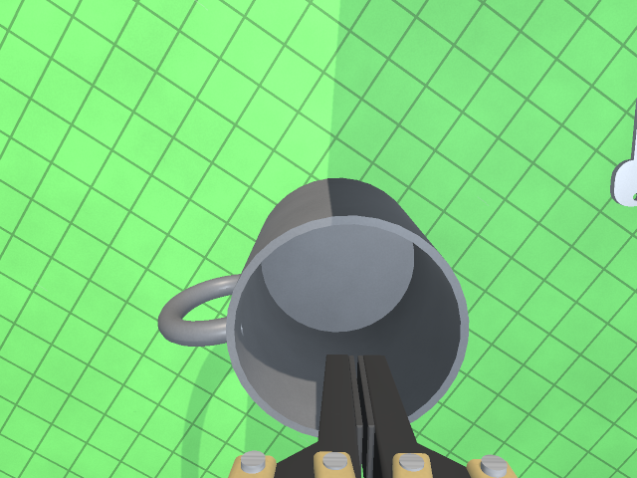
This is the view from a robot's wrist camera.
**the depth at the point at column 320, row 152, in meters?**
0.264 m

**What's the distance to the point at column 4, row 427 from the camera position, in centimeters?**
30.3 cm

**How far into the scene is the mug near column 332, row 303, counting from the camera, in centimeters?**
28.0 cm

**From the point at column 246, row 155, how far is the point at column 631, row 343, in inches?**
9.3 in

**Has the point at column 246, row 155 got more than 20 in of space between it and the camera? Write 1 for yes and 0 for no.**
0

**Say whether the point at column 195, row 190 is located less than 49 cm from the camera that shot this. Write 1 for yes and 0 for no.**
1

